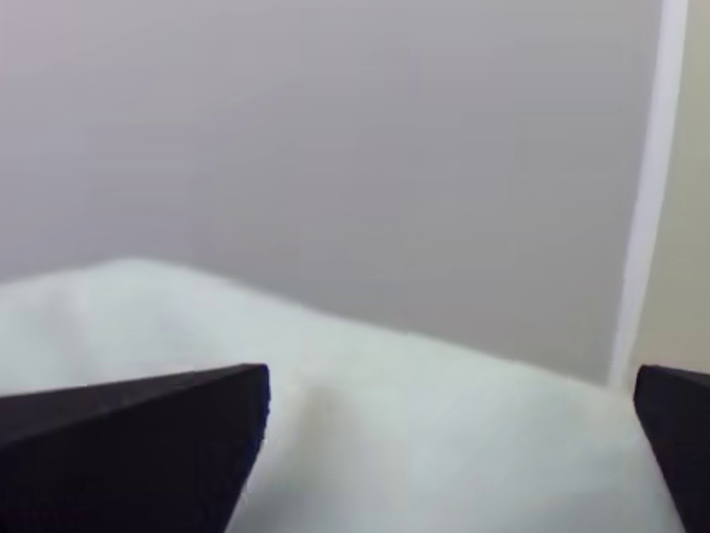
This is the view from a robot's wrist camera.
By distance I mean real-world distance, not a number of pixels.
### What's the spatial distance between point <441, 301> and point <319, 131>?
Approximately 0.163 m

### What depth would a depth sensor at the camera report for point <202, 102>?
Approximately 0.362 m

### Between point <318, 99> and point <702, 433>, which is nearer the lens?
Point <702, 433>

### Need depth of point <319, 131> from the camera.
Approximately 0.381 m

### Tell me how far into the scene point <207, 20> sits, measured from the camera.
Approximately 0.344 m

### How much distance lies between point <318, 99> and point <202, 102>, point to point?
Approximately 0.078 m

### Tell me the distance from the camera to point <441, 301>.
Approximately 0.445 m

